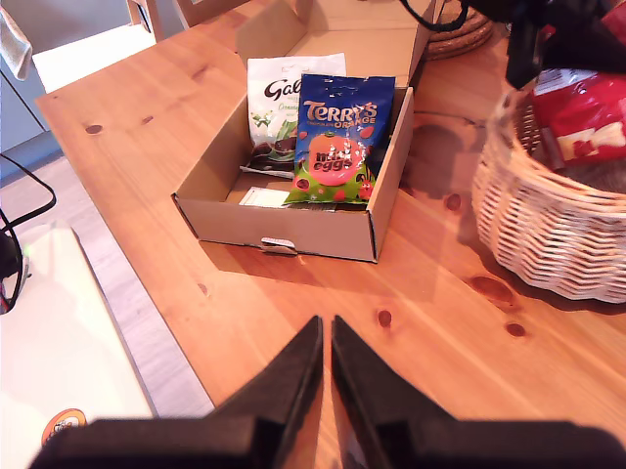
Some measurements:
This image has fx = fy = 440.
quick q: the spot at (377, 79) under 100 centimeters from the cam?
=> yes
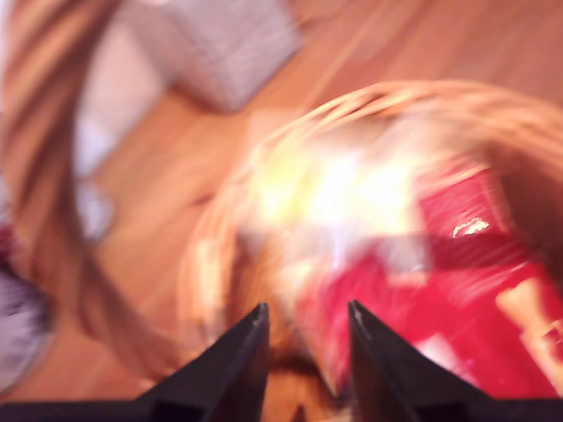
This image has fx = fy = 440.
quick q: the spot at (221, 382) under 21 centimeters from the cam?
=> yes
